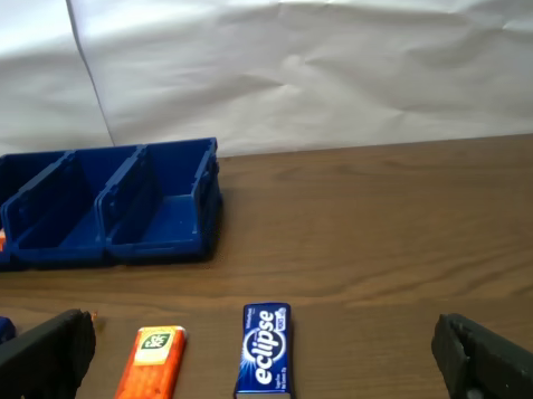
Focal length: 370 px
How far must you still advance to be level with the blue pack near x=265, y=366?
approximately 0.095m

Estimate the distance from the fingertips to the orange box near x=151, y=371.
approximately 0.207m

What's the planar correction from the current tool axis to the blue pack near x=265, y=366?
left: 0.003m / down: 0.146m

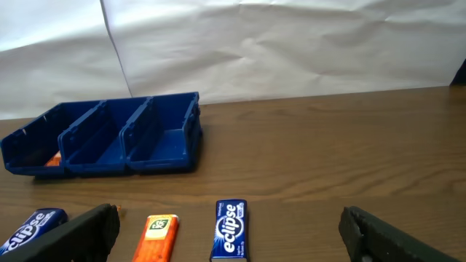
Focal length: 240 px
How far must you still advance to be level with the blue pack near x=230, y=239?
approximately 0.097m

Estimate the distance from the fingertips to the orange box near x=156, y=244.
approximately 0.208m

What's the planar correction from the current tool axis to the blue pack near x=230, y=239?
left: 0.003m / down: 0.146m

